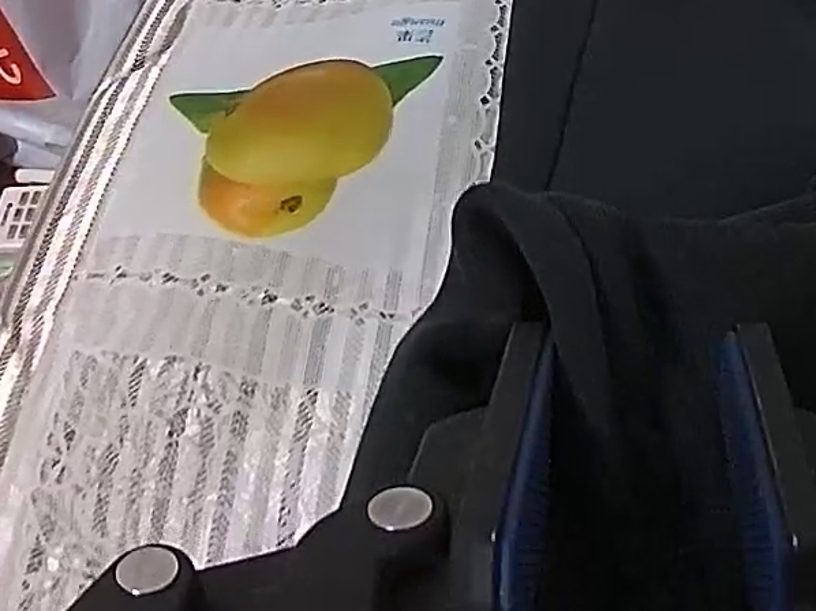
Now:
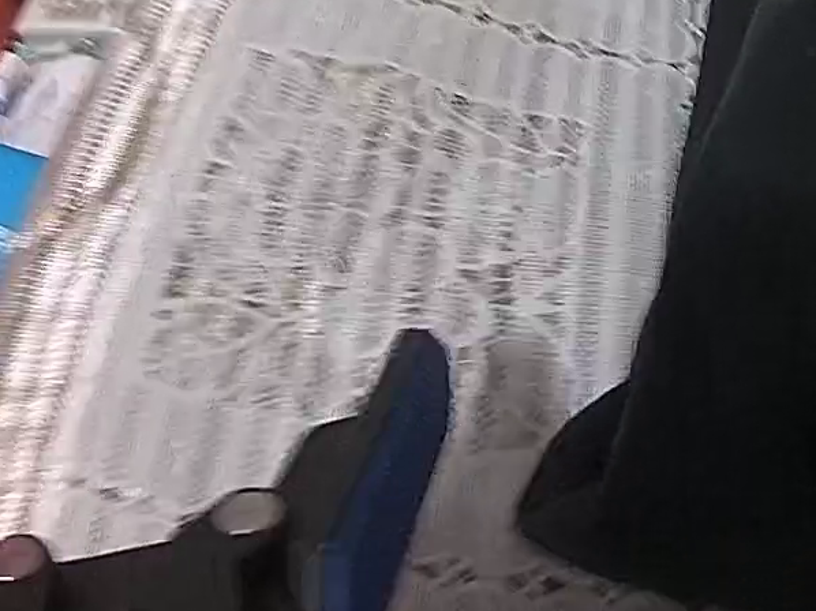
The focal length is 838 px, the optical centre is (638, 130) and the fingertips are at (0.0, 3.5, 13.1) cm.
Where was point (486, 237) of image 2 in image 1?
[266, 512]
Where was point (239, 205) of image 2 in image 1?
[76, 493]
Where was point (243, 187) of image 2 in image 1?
[77, 478]
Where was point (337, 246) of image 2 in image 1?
[149, 525]
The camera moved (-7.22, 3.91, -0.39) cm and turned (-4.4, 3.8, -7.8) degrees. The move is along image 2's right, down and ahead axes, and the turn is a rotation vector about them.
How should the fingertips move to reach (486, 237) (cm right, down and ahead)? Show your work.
Same point in image 1: (266, 512)
Lens distortion: too large to triangulate
Depth ~ 15.7 cm
Right of the camera = (x - centre x) * depth / focal length = (486 - 638) * 15.7 / 838 = -2.8 cm
Down from the camera = (y - centre y) * depth / focal length = (237 - 130) * 15.7 / 838 = 2.0 cm
From the fingertips = (right, down, depth) - fingertips = (-2.8, 2.0, 15.7) - (0.0, 3.5, 13.1) = (-2.8, -1.5, 2.6) cm
Is that point where the fingertips would close? no
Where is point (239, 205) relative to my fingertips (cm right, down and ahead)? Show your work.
Same point in image 1: (76, 493)
Lens distortion: too large to triangulate
Depth ~ 14.8 cm
Right of the camera ~ -7.7 cm
Down from the camera ~ 1.4 cm
From the fingertips = (right, down, depth) - fingertips = (-7.7, 1.4, 14.8) - (0.0, 3.5, 13.1) = (-7.7, -2.1, 1.7) cm
Is that point where the fingertips would close? no
